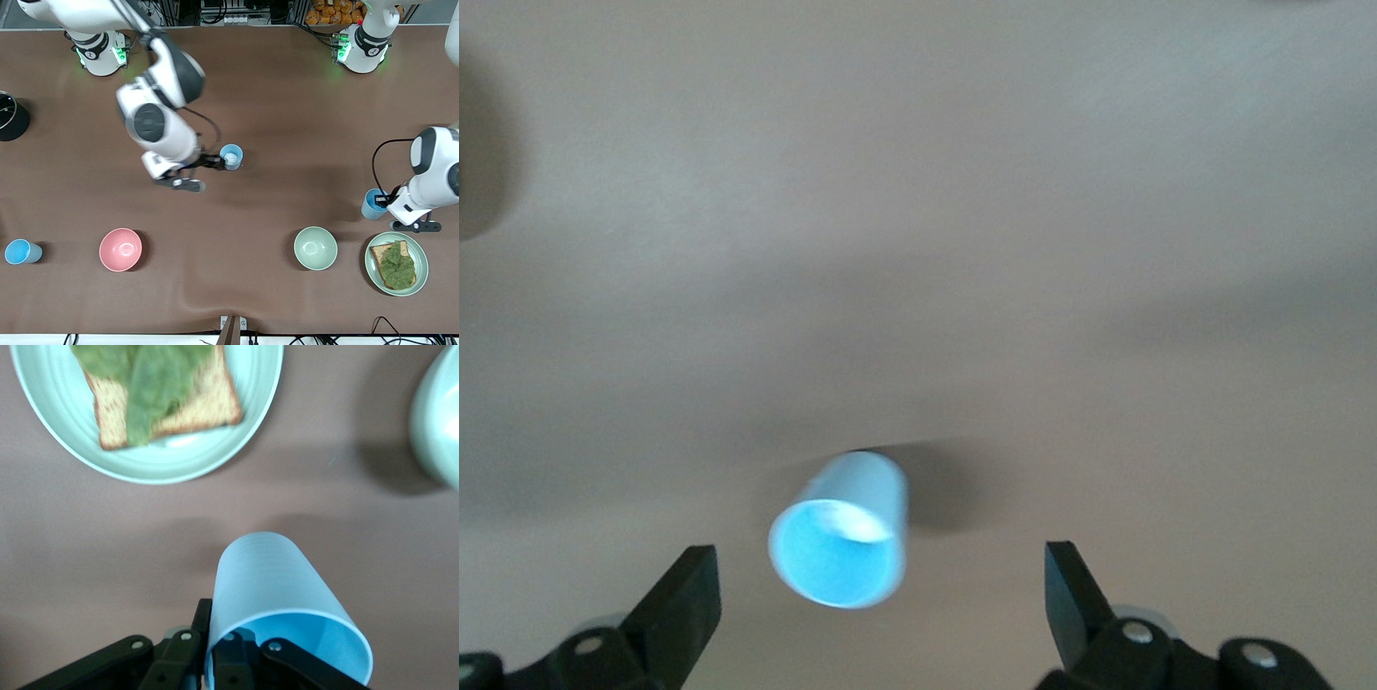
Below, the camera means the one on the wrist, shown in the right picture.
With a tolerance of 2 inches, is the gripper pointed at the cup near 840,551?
No.
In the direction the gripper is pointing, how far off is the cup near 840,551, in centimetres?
17.5 centimetres.
